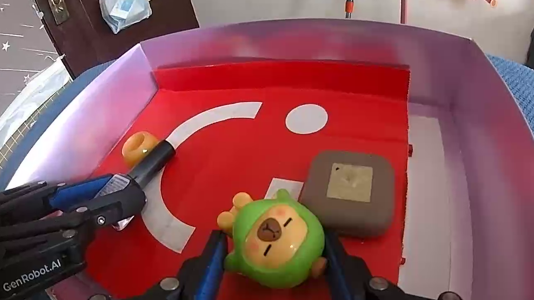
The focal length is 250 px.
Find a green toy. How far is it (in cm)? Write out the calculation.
Pixel: (277, 236)
Edges: (234, 243), (324, 235)
Size in pixels = sqrt((324 - 234)^2 + (243 - 235)^2) = 90 px
Actual size ≈ 3.8 cm
Distance = focal length * actual size / size in pixels = 250 * 3.8 / 90 = 10.6 cm
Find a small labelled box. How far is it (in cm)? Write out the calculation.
Pixel: (349, 187)
Edges: (303, 186), (394, 200)
Size in pixels = sqrt((394 - 303)^2 + (200 - 186)^2) = 92 px
Actual size ≈ 4.7 cm
Distance = focal length * actual size / size in pixels = 250 * 4.7 / 92 = 12.8 cm
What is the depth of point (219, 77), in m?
0.23
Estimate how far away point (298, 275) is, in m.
0.10
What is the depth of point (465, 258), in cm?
10.4
